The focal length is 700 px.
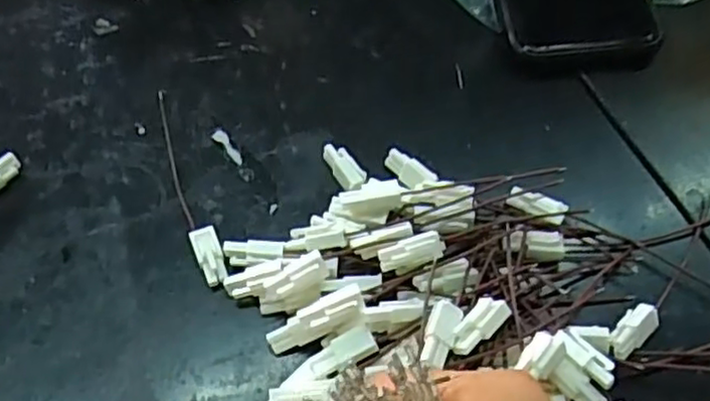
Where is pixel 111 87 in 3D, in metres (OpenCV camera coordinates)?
(-0.118, -0.055, 0.341)

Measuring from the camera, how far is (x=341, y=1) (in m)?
0.37

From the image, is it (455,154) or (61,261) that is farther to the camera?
(455,154)

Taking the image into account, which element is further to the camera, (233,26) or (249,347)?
(233,26)

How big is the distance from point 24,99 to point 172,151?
0.267ft

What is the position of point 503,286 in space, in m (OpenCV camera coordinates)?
(0.057, 0.033, 0.273)

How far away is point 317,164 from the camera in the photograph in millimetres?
318

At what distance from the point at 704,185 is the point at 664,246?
37 mm

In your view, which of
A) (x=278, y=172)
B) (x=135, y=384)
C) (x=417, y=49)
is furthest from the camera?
(x=417, y=49)

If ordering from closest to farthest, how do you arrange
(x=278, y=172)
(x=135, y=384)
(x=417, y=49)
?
(x=135, y=384) < (x=278, y=172) < (x=417, y=49)

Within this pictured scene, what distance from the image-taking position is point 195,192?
0.31 m

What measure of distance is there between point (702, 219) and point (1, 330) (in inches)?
11.64

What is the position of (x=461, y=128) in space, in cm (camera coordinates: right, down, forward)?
(5.0, -3.4, 33.2)

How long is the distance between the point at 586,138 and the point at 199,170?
0.589ft

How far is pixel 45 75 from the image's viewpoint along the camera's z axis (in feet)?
1.12

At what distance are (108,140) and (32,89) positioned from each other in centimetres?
5.0

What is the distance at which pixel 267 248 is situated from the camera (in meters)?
0.29

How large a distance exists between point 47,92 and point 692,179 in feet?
0.99

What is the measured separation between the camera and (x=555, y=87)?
1.131 ft

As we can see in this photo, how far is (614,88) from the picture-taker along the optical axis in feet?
1.13

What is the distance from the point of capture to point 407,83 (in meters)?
0.34

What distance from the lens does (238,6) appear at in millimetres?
372

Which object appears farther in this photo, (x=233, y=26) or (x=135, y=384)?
(x=233, y=26)
